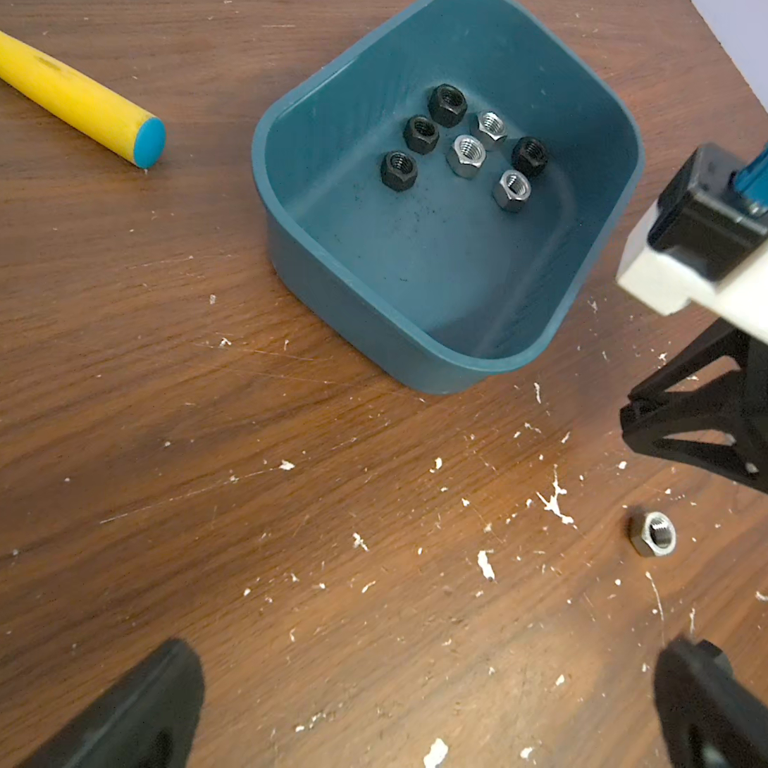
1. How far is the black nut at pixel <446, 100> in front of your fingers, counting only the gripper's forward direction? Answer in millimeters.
Approx. 335 mm.
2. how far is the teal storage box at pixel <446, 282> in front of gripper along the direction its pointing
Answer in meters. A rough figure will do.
Approx. 0.23 m.
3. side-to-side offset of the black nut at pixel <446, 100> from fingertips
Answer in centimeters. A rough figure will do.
2 cm right.
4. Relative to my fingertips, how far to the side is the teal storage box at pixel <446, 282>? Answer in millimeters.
16 mm right.
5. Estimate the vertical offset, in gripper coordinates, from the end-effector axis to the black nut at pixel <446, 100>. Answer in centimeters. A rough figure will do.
10 cm up.
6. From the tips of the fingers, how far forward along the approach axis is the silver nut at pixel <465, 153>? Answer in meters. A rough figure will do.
Approx. 0.31 m.
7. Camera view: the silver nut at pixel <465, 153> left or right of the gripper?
Right.
